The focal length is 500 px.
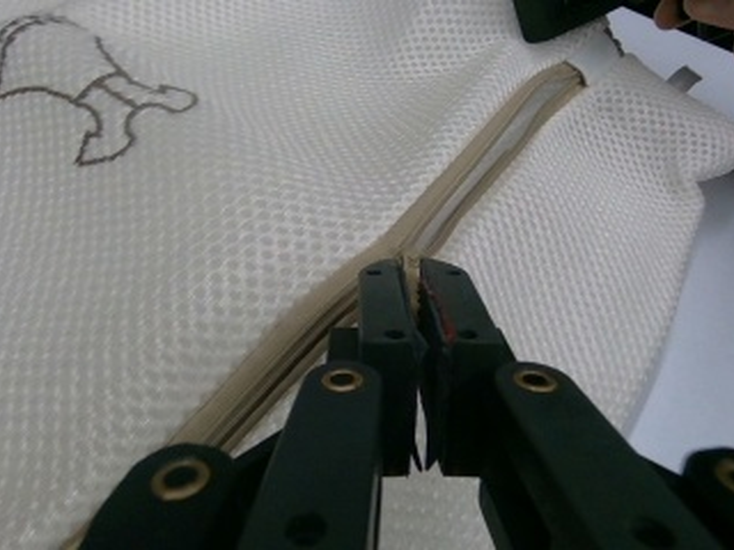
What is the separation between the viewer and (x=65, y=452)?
0.099 metres

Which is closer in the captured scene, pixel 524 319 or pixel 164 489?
pixel 164 489

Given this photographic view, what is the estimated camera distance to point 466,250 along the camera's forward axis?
0.173 m

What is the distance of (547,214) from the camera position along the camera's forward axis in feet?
0.633

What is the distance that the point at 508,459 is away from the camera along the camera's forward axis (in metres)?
0.068

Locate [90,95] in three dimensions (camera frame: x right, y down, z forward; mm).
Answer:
(-109, -71, 194)

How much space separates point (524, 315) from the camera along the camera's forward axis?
172mm

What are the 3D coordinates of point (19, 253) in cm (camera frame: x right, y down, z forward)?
(-10.5, -0.7, 14.8)

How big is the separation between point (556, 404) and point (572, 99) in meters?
0.197

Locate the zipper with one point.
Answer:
(494, 147)

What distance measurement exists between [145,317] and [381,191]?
0.287 feet

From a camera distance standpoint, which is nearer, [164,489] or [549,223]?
[164,489]

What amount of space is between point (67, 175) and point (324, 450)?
166mm

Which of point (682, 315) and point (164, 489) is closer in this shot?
point (164, 489)

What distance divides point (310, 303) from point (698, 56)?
368 millimetres

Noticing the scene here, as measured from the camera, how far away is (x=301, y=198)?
0.558 ft

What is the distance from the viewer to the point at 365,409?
6.6cm

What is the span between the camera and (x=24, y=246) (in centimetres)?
15.1
